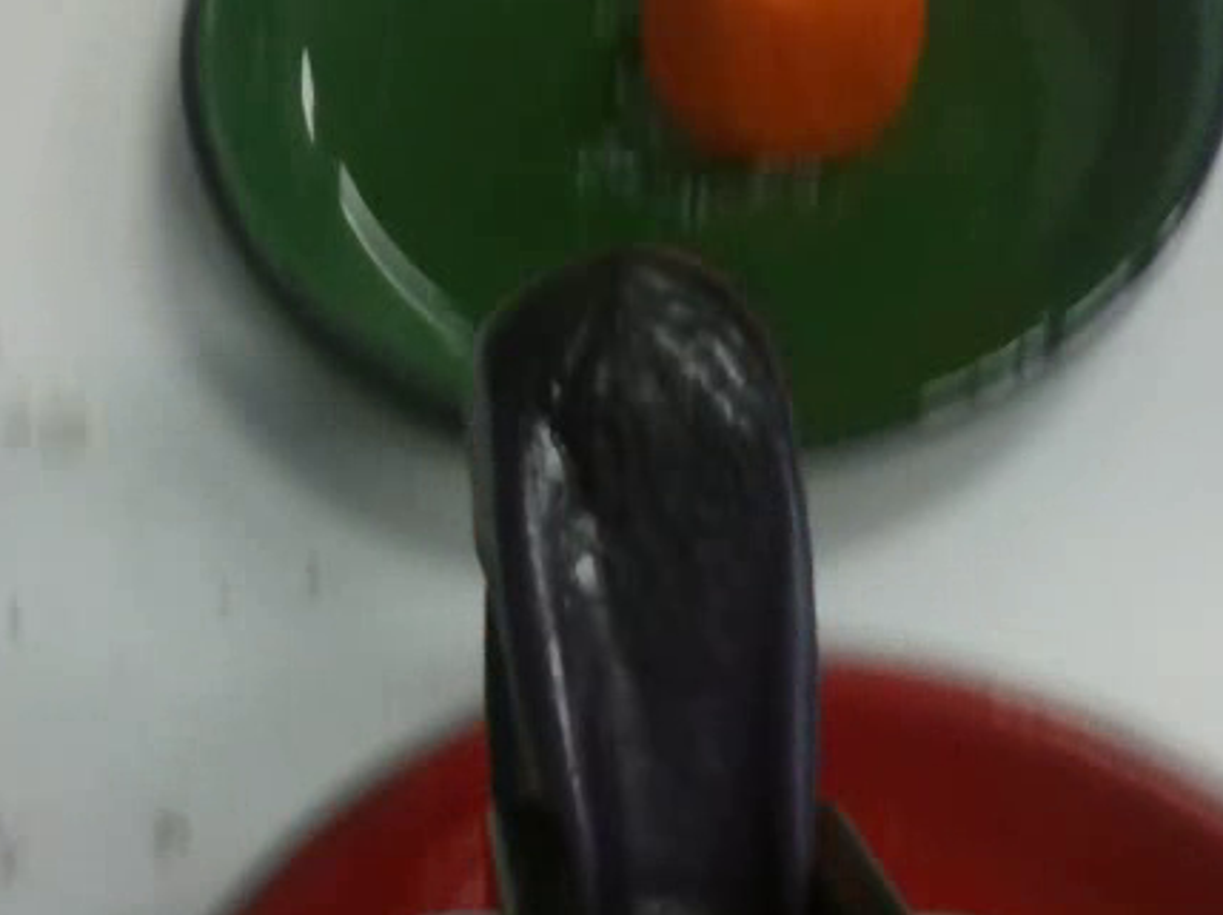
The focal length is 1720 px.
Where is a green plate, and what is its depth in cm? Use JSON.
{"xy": [429, 126], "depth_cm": 39.3}
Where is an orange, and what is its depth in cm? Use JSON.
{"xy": [785, 7], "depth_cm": 35.5}
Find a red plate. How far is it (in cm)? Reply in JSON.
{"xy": [999, 810], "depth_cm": 30.5}
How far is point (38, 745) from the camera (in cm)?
35.3
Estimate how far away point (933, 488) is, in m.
0.356
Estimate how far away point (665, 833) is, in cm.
15.6
